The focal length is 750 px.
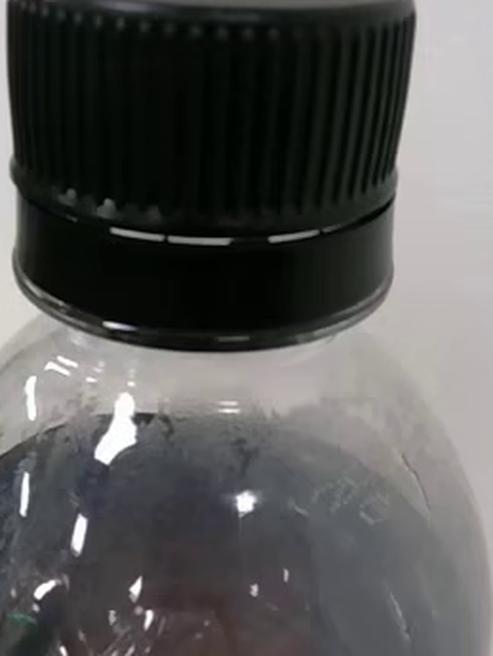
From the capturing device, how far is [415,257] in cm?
32.5

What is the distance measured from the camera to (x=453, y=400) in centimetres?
32.4

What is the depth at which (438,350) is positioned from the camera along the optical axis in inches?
12.78

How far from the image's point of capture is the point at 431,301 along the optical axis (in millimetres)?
324

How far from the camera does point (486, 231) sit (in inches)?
11.95

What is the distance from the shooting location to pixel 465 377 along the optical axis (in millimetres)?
319
